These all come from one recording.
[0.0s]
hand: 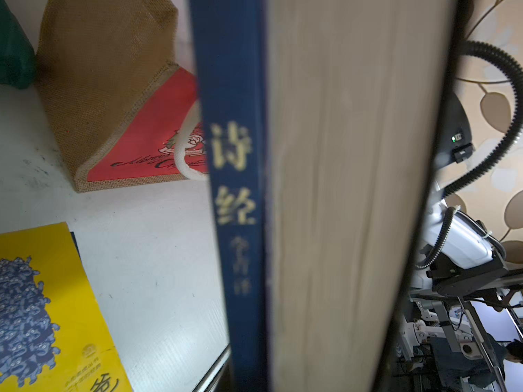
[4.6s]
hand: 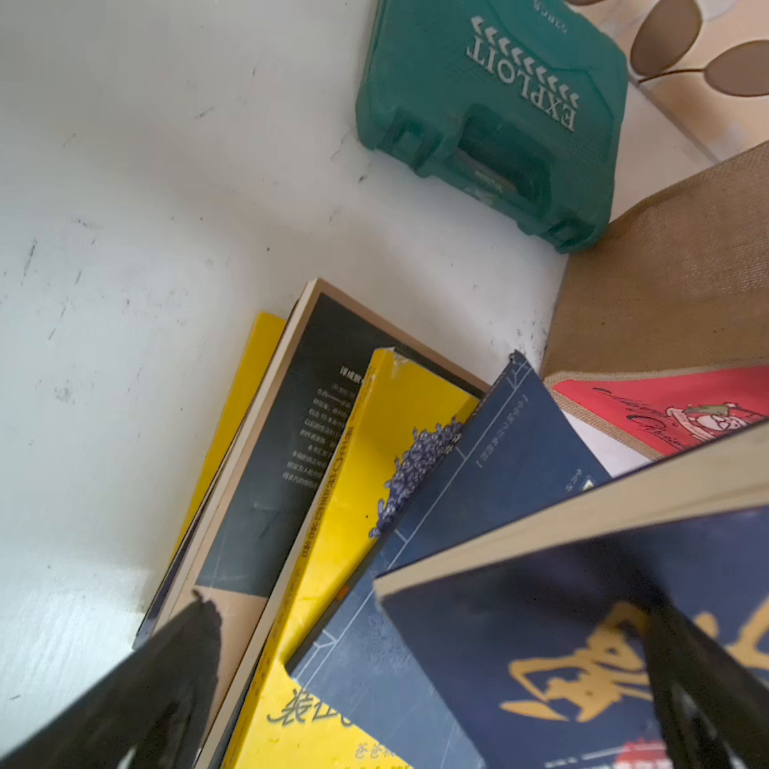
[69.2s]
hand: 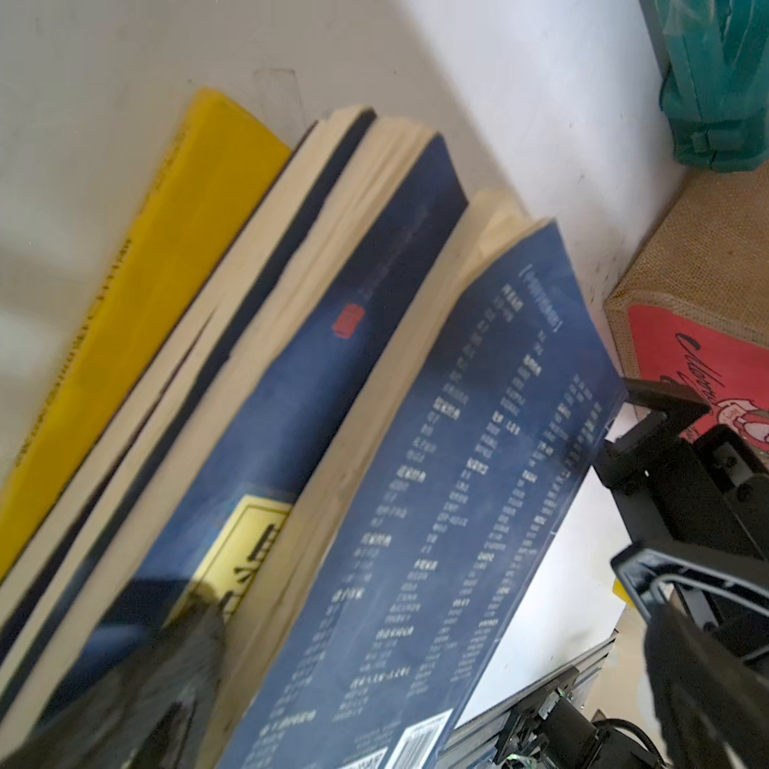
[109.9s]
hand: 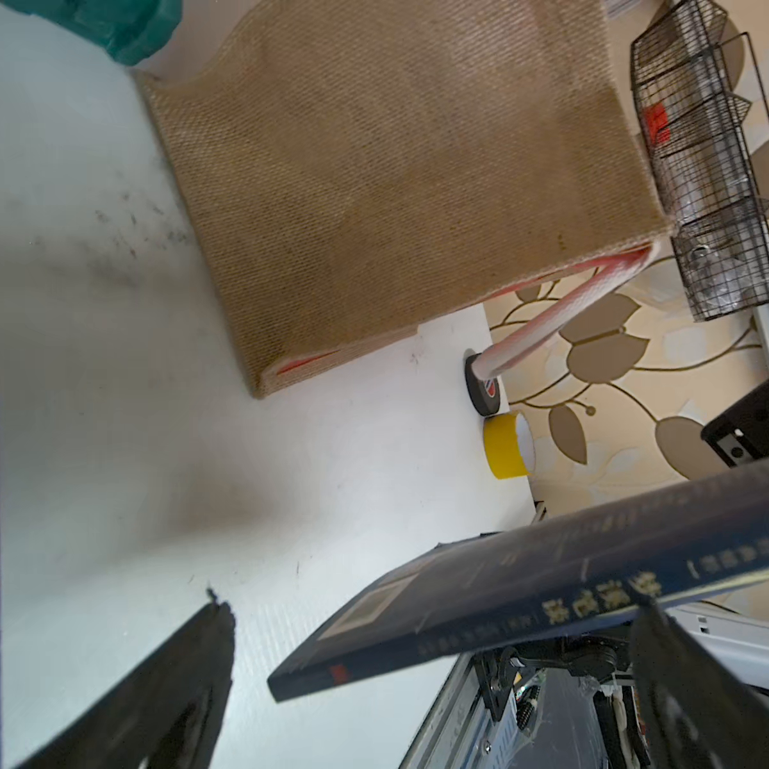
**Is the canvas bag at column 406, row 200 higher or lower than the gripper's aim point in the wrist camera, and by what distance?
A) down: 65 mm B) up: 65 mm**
B

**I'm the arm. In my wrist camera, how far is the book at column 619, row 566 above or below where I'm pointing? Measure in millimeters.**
Up: 11 mm

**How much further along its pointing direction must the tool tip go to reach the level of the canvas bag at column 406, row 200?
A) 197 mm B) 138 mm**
A

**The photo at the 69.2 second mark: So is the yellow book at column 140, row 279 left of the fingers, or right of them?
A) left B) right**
A

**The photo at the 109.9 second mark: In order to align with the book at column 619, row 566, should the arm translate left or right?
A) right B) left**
A

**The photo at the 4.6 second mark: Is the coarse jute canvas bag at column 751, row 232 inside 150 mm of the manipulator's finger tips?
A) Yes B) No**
B

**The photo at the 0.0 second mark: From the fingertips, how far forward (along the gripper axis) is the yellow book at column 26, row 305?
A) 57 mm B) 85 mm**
A

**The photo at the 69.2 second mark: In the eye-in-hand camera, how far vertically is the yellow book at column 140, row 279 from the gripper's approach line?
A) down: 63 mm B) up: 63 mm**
B

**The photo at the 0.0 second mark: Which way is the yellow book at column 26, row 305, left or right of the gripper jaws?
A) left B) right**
A

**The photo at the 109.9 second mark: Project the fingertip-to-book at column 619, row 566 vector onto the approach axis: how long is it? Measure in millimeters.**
6 mm

